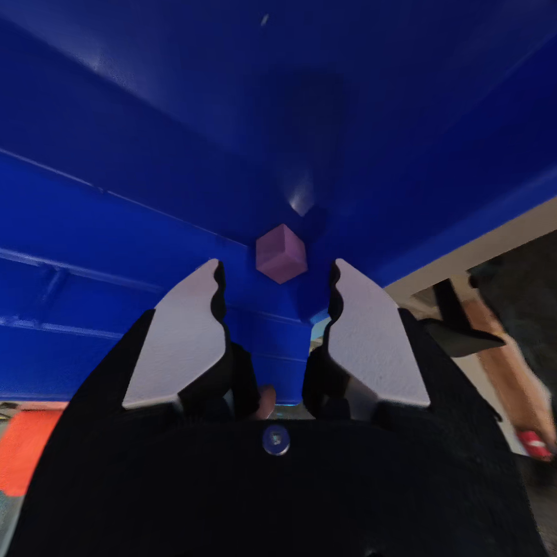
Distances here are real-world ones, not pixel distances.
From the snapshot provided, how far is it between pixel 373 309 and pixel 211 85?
109 mm

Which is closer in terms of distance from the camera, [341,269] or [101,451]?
[101,451]

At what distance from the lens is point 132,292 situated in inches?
4.56

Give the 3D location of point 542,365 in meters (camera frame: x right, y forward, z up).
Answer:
(0.295, 0.261, -0.097)

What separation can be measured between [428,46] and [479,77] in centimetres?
2.8

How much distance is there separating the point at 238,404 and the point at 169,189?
117 mm

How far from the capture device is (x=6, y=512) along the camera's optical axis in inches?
96.56

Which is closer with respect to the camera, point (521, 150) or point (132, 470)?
point (132, 470)

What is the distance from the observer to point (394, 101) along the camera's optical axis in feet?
0.33

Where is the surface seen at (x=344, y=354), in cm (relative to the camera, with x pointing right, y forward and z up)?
(2.1, 7.2, -2.3)

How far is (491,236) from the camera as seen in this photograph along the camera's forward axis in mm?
177

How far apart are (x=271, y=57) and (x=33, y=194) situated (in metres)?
0.12

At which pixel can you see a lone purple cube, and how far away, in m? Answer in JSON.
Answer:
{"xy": [280, 253], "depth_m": 0.142}

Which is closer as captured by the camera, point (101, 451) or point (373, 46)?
point (101, 451)

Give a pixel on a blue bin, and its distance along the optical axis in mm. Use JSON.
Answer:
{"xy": [150, 211], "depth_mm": 140}

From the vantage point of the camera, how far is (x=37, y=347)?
0.09 m

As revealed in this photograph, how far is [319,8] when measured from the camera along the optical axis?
0.08m

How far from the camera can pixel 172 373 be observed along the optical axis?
6.7 cm

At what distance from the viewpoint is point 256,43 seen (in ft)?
0.28
